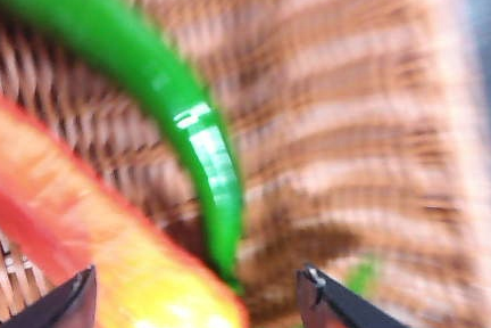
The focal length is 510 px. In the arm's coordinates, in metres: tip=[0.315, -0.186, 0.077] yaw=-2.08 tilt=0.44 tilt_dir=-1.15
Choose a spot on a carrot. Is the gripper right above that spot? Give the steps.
Carrot: at (42, 189)
Going straight down, the gripper lands at: (183, 271)
Error right in the image ≈ -0.039 m
Error up in the image ≈ 0.024 m
Image right, in the arm's axes = (cos(yaw), sin(yaw)) = (cos(-2.08), sin(-2.08)) = (-0.487, -0.873)
Image up, in the arm's axes = (-sin(yaw), cos(yaw)) = (0.873, -0.487)
Move = error right * image right + error up * image up = -0.039 * (-0.487, -0.873) + 0.024 * (0.873, -0.487) = (0.040, 0.022) m
Goal = tip + move = (0.315, -0.186) + (0.040, 0.022) = (0.355, -0.164) m
Length of the move = sqrt(0.040^2 + 0.022^2) = 0.046 m
Lined up (within 0.02 m)? 0.046 >= 0.02, so no
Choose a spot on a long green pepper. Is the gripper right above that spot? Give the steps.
Long green pepper: at (133, 63)
Going straight down, the gripper lands at: (183, 271)
Error right in the image ≈ -0.011 m
Error up in the image ≈ 0.061 m
Image right, in the arm's axes = (cos(yaw), sin(yaw)) = (cos(-2.08), sin(-2.08)) = (-0.487, -0.873)
Image up, in the arm's axes = (-sin(yaw), cos(yaw)) = (0.873, -0.487)
Move = error right * image right + error up * image up = -0.011 * (-0.487, -0.873) + 0.061 * (0.873, -0.487) = (0.059, -0.020) m
Goal = tip + move = (0.315, -0.186) + (0.059, -0.020) = (0.374, -0.206) m
Length of the move = sqrt(0.059^2 + (-0.020)^2) = 0.062 m
Lined up (within 0.02 m)? 0.062 >= 0.02, so no
